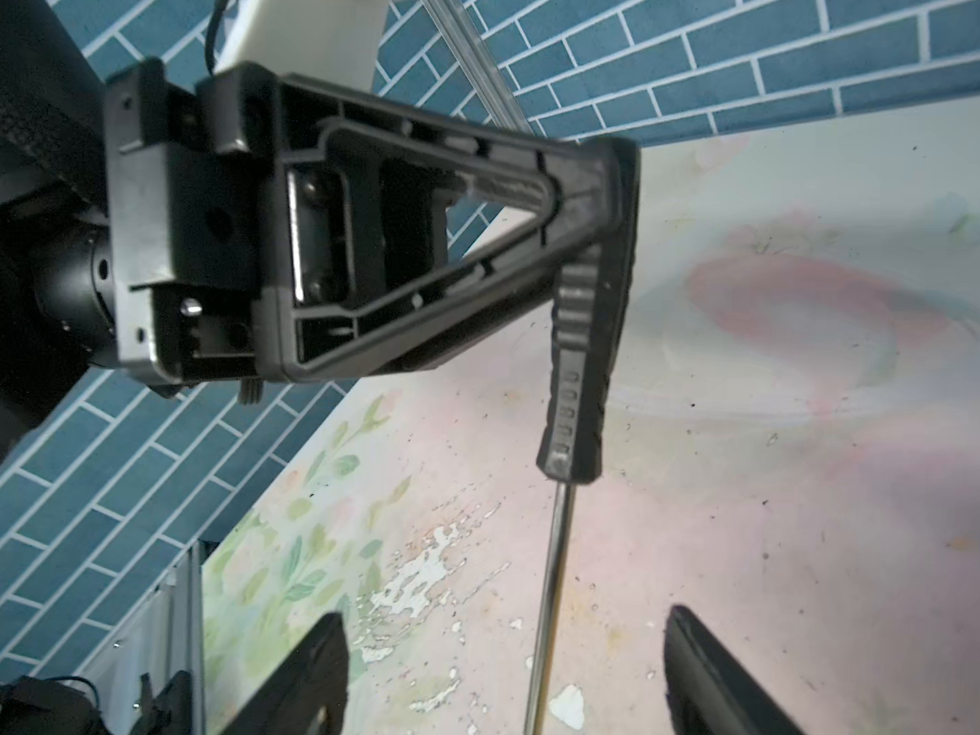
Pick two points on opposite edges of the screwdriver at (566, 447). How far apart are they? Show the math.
True size: about 1.3 cm
Edges: (542, 444), (601, 453)
Apparent size = sqrt((601 - 542)^2 + (453 - 444)^2) = 60 px
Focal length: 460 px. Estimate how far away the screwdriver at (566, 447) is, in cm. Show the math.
Depth = focal length * true size / apparent size = 460 * 1.3 / 60 = 10.0 cm
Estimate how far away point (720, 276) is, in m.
0.362
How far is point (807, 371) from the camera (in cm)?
27.5
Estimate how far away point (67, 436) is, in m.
0.546
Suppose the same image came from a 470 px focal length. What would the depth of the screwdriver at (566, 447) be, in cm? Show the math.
Depth = focal length * true size / apparent size = 470 * 1.3 / 60 = 10.2 cm
